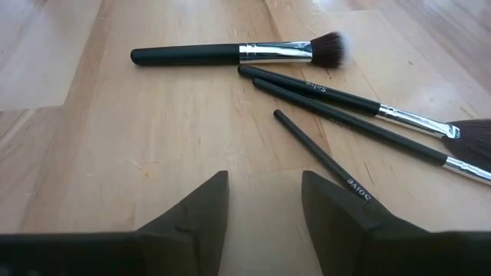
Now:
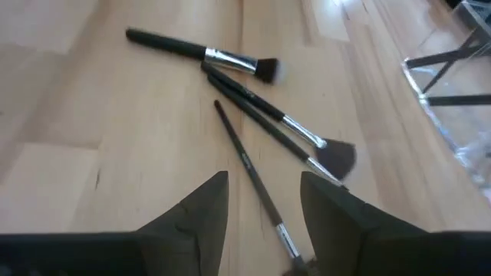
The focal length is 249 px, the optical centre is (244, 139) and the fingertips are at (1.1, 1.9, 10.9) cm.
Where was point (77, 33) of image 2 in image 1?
[73, 76]
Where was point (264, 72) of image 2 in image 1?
[323, 55]
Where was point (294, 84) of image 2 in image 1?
[365, 60]
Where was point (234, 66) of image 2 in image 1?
[280, 58]
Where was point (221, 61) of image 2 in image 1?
[261, 57]
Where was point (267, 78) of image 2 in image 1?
[330, 62]
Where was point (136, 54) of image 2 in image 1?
[151, 80]
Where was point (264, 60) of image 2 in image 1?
[318, 39]
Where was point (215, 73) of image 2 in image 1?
[261, 74]
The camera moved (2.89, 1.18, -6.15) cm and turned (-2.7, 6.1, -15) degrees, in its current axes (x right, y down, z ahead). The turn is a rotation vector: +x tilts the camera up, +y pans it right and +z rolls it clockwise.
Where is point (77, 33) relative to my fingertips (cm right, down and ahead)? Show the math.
Match in image 1: (73, 76)
Lens distortion: small
With the camera's turn undone = (73, 76) rotated by (2.7, -6.1, 15) degrees = (54, 7)
Parallax in y = 7 − 33 = -26 px
Pixels from centre = 7 − 139 = -132 px
Depth = (focal length × move down − pixels from centre × move ahead) ÷ parallax = (249 × 1.18 − (-132) × (-6.15)) ÷ (-26) = (293.82 − 811.8) ÷ (-26) = -517.98 ÷ (-26) = 19.9 cm
Right of the camera ≈ -13.5 cm
Down from the camera ≈ -8.6 cm
From the fingertips = (right, down, depth) − fingertips = (-13.5, -8.6, 19.9) − (1.1, 1.9, 10.9) = (-14.6, -10.5, 9.0) cm
Would closing now pinch that exact spot? no
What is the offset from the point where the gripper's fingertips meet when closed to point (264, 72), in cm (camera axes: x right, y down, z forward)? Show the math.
Match in image 1: (323, 55)
Lens distortion: small
With the camera's turn undone = (323, 55) rotated by (2.7, -6.1, 15) degrees = (316, 64)
Parallax in x = 316 − 264 = 52 px
Pixels from centre = 316 − 244 = 72 px
Depth = (focal length × move right − pixels from centre × move ahead) ÷ parallax = (249 × 2.89 − 72 × (-6.15)) ÷ 52 = (719.61 − (-442.8)) ÷ 52 = 1162.41 ÷ 52 = 22.4 cm
Right of the camera = (x − centre x) × depth ÷ focal length = (264 − 244) × 22.4 ÷ 249 = 1.8 cm
Down from the camera = (y − centre y) × depth ÷ focal length = (72 − 139) × 22.4 ÷ 249 = -6.0 cm
From the fingertips = (right, down, depth) − fingertips = (1.8, -6.0, 22.4) − (1.1, 1.9, 10.9) = (0.7, -7.9, 11.5) cm
Would closing now pinch that exact spot? no
